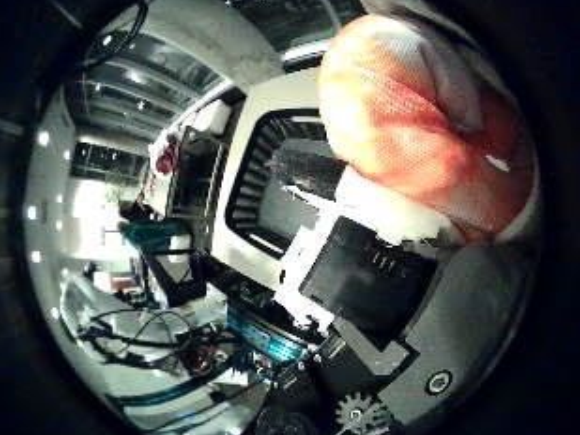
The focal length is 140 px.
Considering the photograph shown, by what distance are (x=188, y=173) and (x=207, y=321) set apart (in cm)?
255.9

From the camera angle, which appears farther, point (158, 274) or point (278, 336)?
point (158, 274)

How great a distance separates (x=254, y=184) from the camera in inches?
17.26

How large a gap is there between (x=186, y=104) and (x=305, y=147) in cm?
383.8

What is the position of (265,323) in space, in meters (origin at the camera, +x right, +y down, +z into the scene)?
(-0.076, 0.350, 0.394)

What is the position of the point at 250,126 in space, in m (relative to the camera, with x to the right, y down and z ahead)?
(-0.176, -0.416, 0.557)

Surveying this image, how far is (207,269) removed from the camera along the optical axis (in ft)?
4.136

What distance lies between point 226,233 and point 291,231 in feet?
1.047

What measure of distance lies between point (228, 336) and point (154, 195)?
1.871 metres

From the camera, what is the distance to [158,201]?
3.902ft

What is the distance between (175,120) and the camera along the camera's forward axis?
2452 mm

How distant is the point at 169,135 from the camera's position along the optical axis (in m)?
1.052

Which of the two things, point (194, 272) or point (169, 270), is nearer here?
point (194, 272)

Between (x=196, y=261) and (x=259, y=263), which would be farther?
(x=196, y=261)

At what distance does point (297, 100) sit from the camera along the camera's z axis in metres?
0.459

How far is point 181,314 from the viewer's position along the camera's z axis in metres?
0.345

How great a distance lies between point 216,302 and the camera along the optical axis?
0.469 meters

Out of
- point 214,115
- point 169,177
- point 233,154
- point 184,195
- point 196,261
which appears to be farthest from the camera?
point 184,195

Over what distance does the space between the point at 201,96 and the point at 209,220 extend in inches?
96.69

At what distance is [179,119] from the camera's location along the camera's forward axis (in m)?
2.289

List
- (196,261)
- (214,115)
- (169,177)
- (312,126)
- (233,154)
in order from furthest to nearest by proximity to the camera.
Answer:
(214,115) → (196,261) → (169,177) → (233,154) → (312,126)

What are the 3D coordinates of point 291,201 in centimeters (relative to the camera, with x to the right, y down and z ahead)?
(0.6, -5.0, 44.1)

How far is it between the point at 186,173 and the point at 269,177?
2543mm
